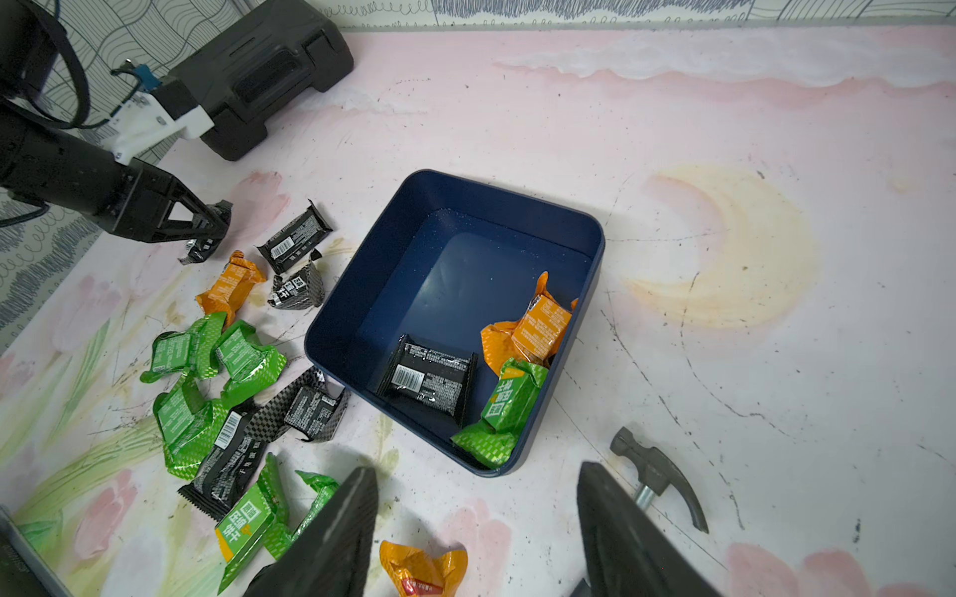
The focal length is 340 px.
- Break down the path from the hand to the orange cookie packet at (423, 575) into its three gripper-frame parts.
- 3.3 centimetres left, 15.9 centimetres down, 5.4 centimetres forward.
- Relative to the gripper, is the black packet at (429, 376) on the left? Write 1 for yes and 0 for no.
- 1
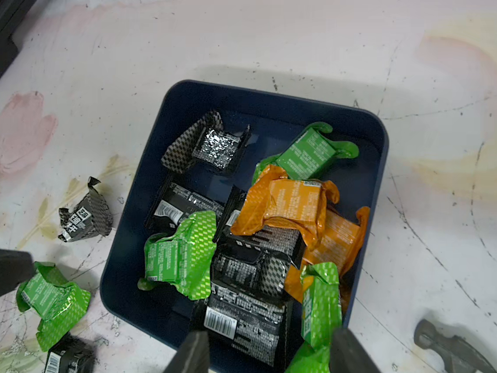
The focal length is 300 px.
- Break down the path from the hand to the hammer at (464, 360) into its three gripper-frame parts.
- 12.9 centimetres right, 9.8 centimetres down, 6.2 centimetres forward.
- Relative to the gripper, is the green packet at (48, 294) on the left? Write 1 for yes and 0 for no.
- 1
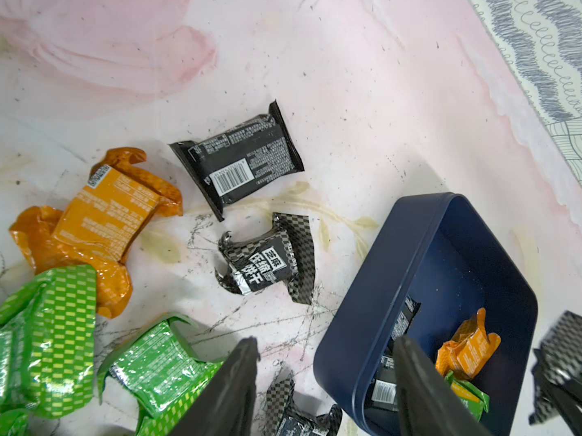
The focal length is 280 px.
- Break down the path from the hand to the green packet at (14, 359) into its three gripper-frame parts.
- 14.6 centimetres left, 3.4 centimetres down, 2.0 centimetres forward.
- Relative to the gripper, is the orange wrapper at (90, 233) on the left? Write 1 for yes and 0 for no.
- 1
